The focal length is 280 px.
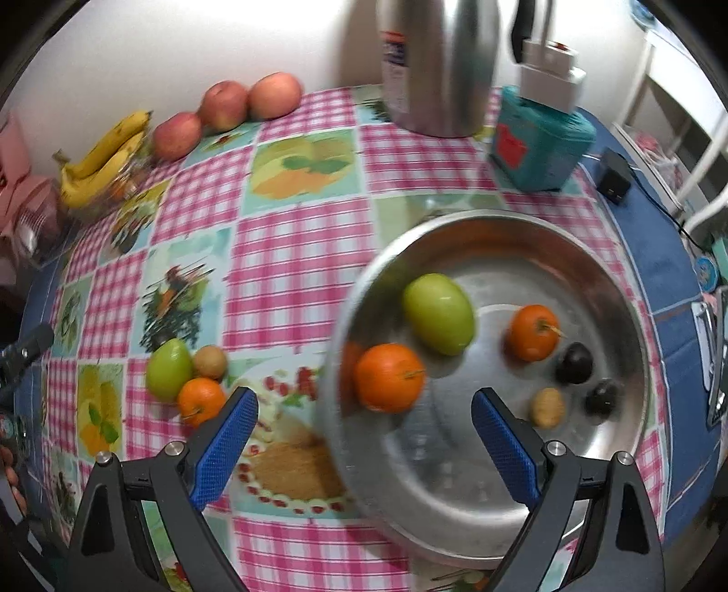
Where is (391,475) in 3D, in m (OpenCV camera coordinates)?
(0.017, 0.098, 0.148)

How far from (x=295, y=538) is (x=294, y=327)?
154 mm

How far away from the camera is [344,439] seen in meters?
0.14

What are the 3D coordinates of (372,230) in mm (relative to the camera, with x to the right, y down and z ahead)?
(8, -66, 216)

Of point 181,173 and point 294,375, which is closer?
point 294,375

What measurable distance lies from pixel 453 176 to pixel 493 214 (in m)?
0.08

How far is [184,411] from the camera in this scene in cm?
14.9

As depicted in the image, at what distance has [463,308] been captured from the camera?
15.2cm

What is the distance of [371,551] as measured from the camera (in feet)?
0.44

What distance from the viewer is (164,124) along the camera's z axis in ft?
0.83

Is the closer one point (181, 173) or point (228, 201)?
point (228, 201)

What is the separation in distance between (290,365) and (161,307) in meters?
0.15

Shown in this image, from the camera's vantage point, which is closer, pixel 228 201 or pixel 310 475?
pixel 310 475

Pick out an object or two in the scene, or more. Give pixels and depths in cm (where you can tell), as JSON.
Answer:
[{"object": "small brown fruit", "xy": [548, 408], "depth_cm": 13.9}, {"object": "black adapter", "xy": [614, 176]}, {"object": "green fruit", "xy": [169, 369], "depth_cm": 15.5}, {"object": "steel thermos jug", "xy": [437, 64]}, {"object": "steel bowl", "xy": [605, 292]}, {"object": "teal box", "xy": [542, 141], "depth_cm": 16.1}]

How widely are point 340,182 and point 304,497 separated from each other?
0.841ft

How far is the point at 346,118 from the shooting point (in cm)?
28.1

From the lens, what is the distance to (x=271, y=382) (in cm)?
18.2

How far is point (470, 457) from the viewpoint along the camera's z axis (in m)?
0.15
